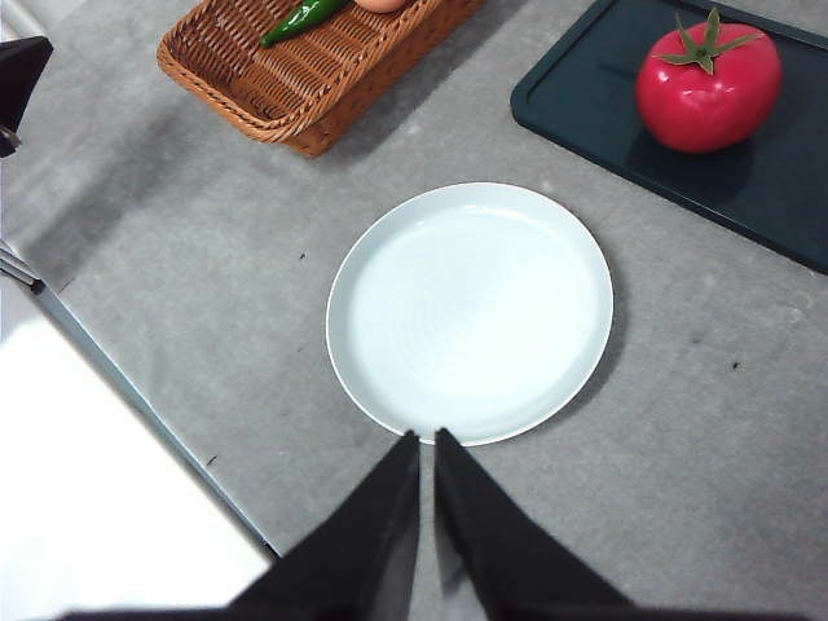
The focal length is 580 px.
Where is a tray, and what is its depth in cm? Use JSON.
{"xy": [763, 181], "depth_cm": 37.5}
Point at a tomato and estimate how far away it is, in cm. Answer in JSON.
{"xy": [708, 88], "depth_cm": 34.5}
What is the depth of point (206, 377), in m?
0.421
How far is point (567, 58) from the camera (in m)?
0.461
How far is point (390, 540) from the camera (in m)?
0.082
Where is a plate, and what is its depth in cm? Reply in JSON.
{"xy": [468, 312], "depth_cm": 38.7}
